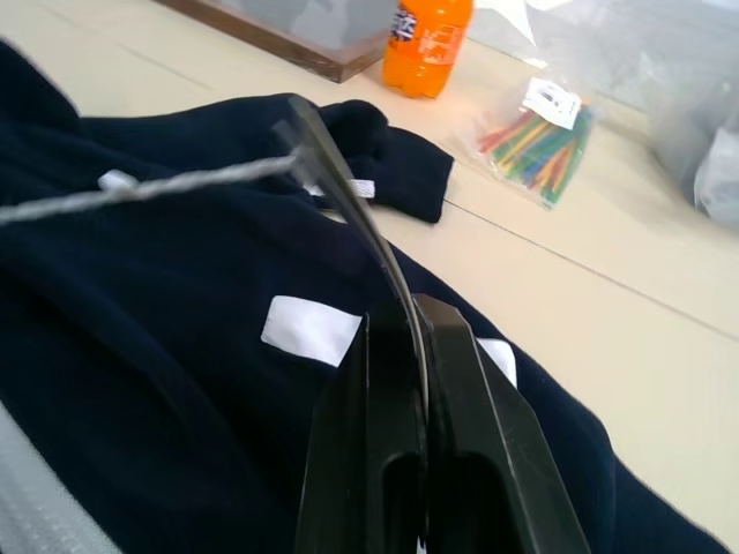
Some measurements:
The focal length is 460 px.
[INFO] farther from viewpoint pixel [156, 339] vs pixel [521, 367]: Pixel [521, 367].
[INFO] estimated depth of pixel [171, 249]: 7 in.
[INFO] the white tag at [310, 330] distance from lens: 7 in.
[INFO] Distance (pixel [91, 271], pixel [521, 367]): 6 in.
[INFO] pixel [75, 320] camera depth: 5 in.
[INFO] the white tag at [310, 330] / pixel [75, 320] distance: 3 in.
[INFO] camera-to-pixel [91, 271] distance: 6 in.
